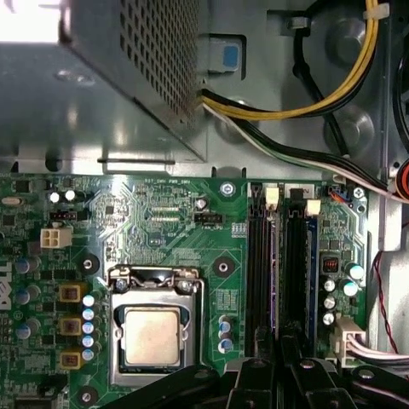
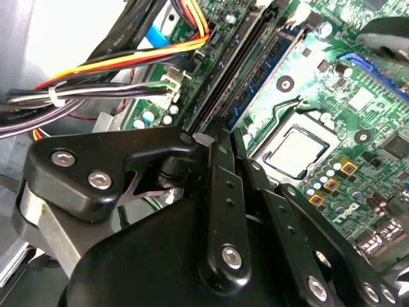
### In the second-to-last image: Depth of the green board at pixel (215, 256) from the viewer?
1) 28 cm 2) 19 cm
2

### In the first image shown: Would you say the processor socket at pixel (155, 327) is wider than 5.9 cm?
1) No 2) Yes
1

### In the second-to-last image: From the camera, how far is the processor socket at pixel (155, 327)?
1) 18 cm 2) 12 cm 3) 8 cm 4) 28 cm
1

